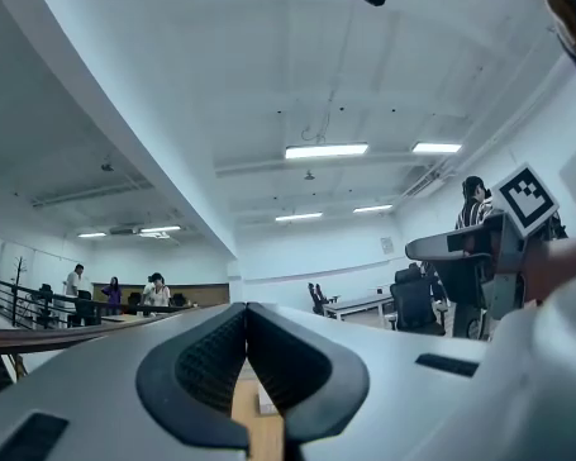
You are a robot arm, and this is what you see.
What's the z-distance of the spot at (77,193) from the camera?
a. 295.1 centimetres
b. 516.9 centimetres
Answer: a
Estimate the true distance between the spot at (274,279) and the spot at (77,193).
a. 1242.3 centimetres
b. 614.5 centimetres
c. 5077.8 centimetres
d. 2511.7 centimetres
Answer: b
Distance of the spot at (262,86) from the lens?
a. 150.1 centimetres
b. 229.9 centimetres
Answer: b
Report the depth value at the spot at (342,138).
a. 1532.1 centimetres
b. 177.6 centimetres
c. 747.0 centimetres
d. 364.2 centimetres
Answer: d
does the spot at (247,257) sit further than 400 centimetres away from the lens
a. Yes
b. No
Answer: a
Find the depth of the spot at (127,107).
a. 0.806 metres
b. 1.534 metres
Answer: a
